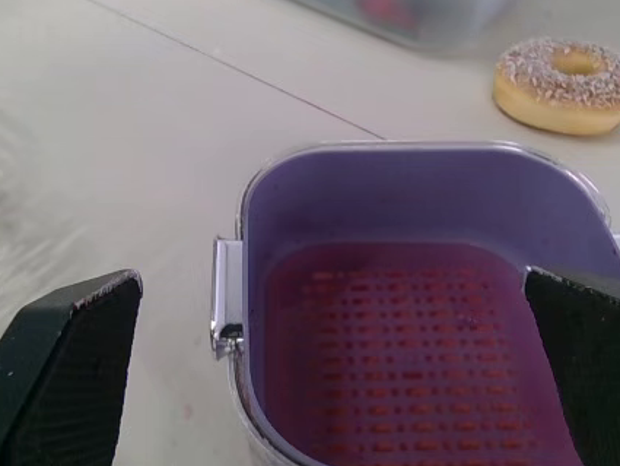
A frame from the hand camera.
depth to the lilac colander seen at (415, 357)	25.2 centimetres
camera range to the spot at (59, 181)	33.0 centimetres
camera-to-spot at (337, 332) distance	25.9 centimetres
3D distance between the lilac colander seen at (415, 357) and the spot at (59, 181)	22.4 centimetres
